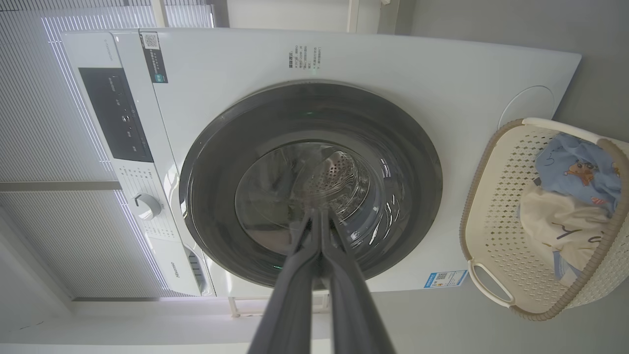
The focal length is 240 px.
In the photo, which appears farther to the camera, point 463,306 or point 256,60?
point 463,306

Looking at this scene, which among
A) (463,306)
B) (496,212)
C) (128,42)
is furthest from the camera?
(463,306)

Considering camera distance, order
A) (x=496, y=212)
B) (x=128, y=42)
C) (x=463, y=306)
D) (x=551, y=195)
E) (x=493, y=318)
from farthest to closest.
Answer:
(x=463, y=306) → (x=493, y=318) → (x=496, y=212) → (x=551, y=195) → (x=128, y=42)

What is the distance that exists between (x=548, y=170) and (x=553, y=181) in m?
0.02

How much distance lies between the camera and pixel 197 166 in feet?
1.25

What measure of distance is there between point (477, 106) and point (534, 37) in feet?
0.86

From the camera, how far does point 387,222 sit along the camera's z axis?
1.660 ft

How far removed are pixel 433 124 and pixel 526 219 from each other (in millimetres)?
234

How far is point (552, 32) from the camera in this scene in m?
0.44

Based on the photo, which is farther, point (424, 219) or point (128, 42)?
point (424, 219)

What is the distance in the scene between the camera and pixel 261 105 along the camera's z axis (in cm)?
33.5

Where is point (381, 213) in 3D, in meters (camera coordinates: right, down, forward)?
(0.145, 0.038, 0.518)

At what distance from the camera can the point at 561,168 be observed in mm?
361

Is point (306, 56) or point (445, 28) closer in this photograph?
point (306, 56)

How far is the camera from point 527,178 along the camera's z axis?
46.4cm

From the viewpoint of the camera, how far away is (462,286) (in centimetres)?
71.2

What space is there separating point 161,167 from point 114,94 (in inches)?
5.13

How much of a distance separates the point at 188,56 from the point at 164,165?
192mm

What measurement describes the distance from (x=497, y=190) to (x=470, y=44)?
0.925ft

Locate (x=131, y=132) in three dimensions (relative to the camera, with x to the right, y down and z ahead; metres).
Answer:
(-0.304, -0.105, 0.400)

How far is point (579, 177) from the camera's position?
1.107ft

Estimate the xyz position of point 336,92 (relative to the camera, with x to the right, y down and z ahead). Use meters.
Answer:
(0.031, -0.141, 0.331)

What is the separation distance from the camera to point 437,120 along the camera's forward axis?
1.354 ft
